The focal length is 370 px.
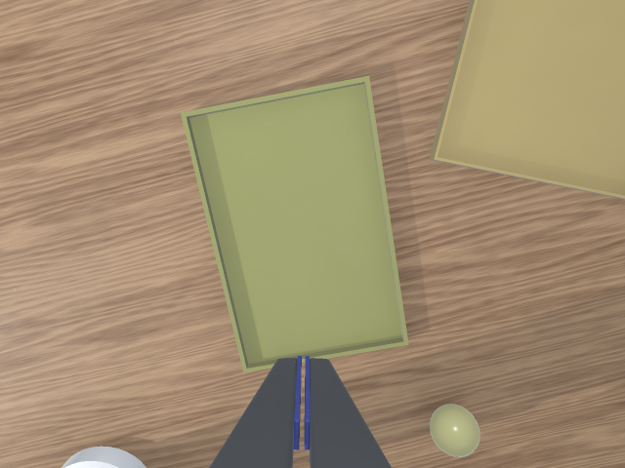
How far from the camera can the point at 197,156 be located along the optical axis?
0.282 metres

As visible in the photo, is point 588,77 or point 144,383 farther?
point 144,383

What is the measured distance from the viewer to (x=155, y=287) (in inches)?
12.10

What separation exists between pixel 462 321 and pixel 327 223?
0.473 feet

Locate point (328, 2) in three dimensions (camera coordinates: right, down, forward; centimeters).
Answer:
(1.2, -16.9, 26.7)

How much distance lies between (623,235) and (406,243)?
6.98 inches

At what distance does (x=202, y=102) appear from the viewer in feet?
0.918

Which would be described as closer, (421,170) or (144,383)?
(421,170)

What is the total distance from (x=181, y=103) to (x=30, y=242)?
0.170 m

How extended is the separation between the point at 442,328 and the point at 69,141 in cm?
33.9

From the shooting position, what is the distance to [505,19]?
0.266 meters

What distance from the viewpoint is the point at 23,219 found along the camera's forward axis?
297 millimetres

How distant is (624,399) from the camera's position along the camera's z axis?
32.8cm

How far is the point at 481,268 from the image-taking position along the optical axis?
0.305 metres

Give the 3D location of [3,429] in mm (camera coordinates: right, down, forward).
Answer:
(-281, 178, 333)

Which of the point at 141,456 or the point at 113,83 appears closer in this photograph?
the point at 113,83

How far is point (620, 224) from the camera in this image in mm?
298
